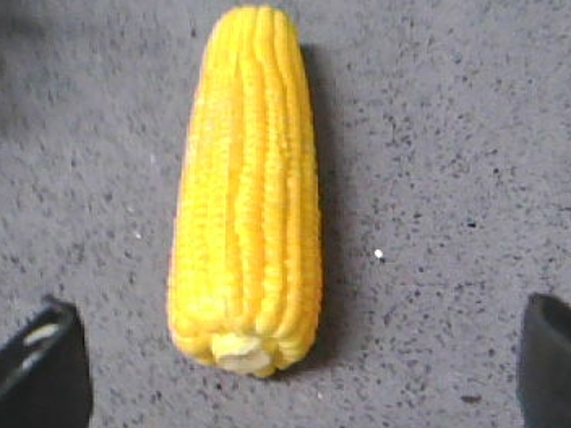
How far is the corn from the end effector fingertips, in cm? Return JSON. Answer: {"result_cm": 14.2}
